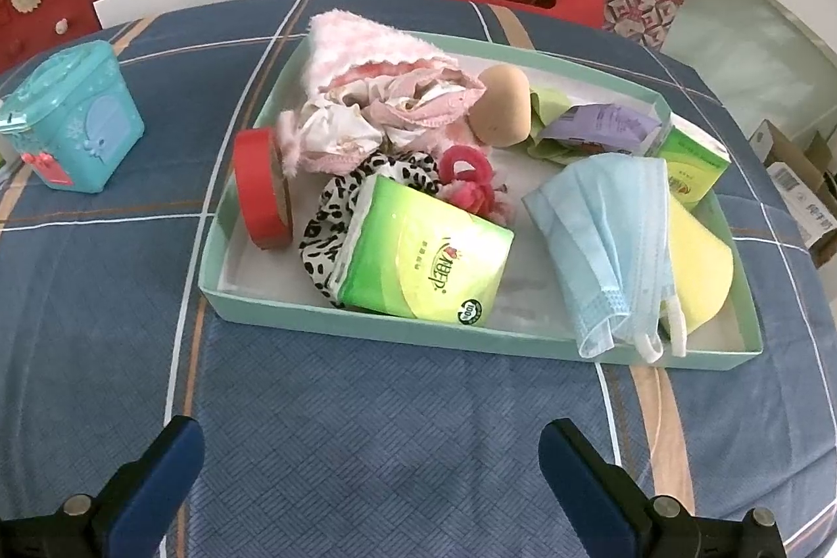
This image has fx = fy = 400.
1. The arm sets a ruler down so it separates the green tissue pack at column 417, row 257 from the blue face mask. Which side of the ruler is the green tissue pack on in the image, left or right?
left
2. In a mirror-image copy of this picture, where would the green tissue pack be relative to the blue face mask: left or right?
right
